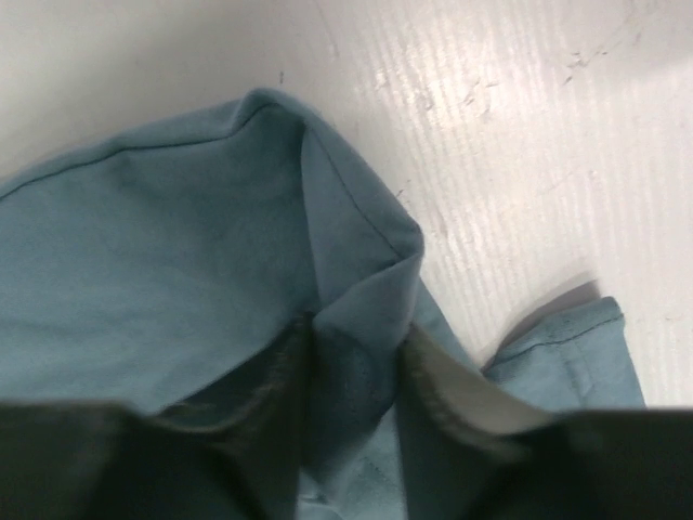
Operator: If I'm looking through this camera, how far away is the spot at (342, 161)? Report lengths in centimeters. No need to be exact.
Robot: Approx. 13 cm.
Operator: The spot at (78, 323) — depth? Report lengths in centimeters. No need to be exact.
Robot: Approx. 15 cm.
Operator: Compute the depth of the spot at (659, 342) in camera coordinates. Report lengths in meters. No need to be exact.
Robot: Approx. 0.16 m.
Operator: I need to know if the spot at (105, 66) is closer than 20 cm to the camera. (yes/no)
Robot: Yes.
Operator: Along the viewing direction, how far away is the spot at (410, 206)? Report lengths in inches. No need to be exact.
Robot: Approx. 5 in.
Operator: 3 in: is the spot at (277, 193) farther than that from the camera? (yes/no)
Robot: Yes.
